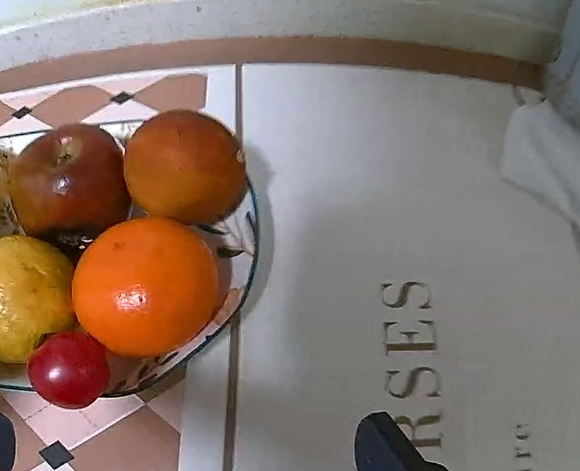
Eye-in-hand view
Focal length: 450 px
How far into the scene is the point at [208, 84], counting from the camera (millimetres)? Approximately 303mm
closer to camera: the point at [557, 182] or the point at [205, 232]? The point at [205, 232]
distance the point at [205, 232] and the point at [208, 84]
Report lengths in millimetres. Approximately 136mm
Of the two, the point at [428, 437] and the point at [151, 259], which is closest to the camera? The point at [151, 259]
